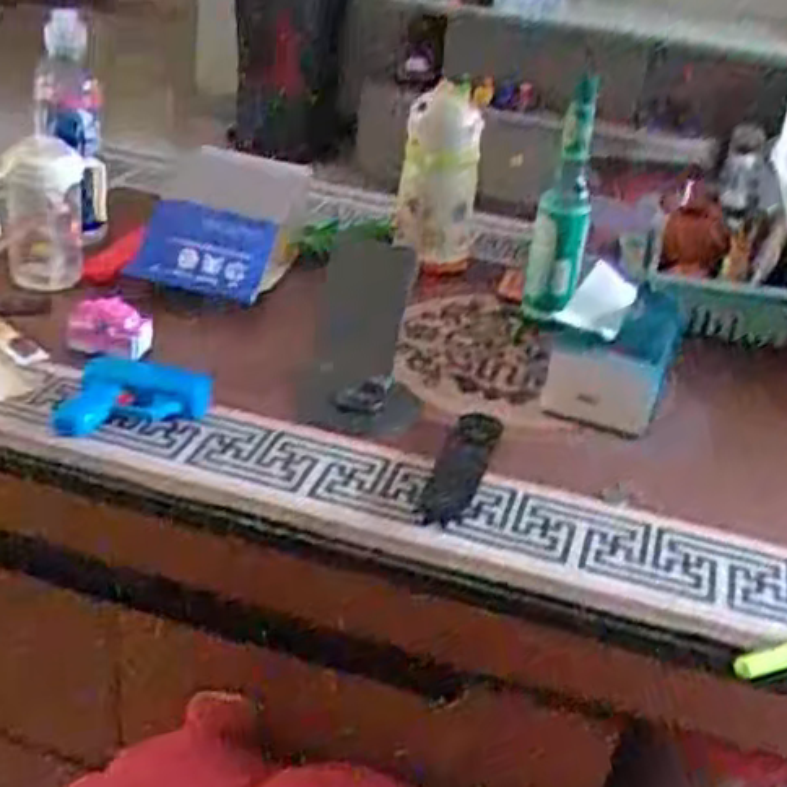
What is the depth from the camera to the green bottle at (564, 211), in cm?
104.1
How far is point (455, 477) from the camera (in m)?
0.812
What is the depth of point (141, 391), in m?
0.860
